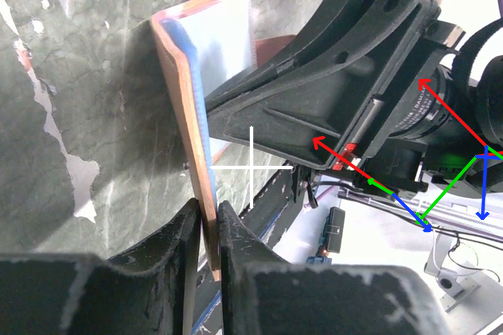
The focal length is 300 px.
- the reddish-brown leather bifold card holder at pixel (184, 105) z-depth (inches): 4
